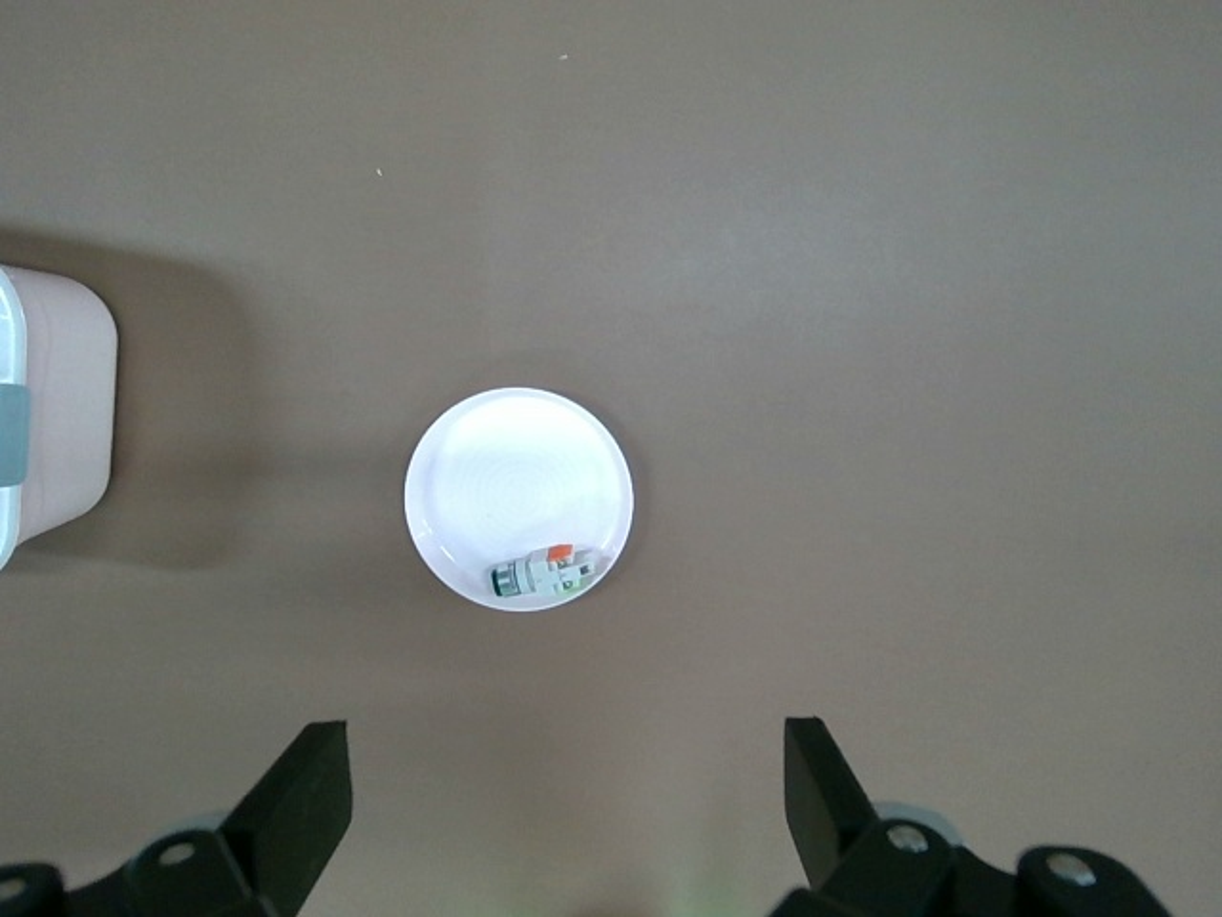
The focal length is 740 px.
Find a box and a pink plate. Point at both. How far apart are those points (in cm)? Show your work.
Box: at (50, 421), depth: about 50.3 cm
Pink plate: at (514, 461), depth: about 60.4 cm
Gap in the image plane: about 30.7 cm
Depth gap = 60.4 - 50.3 = 10.1 cm
Total distance = sqrt(gap in the image plane^2 + depth gap^2) = sqrt(30.7^2 + 10.1^2) = 32.3 cm
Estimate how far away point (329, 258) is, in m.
0.58
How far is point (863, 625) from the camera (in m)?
0.63
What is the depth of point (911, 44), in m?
0.56
